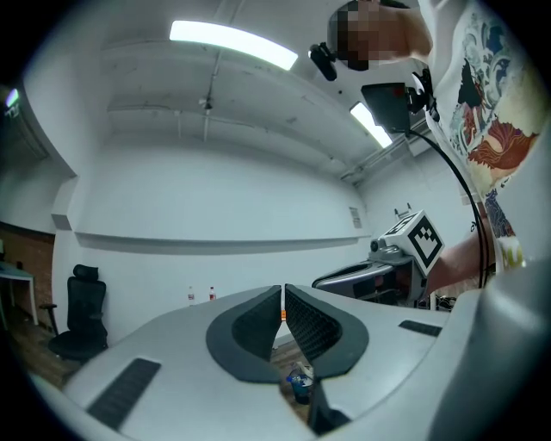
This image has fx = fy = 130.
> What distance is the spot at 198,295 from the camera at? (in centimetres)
123.9 centimetres.
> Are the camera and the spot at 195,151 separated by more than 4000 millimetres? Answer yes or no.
no
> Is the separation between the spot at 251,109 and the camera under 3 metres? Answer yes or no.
yes
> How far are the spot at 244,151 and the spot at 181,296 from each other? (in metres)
Estimated: 2.262 metres.
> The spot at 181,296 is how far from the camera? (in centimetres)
Depth: 114.1 centimetres.
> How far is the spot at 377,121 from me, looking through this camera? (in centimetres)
Estimated at 139.7 centimetres.
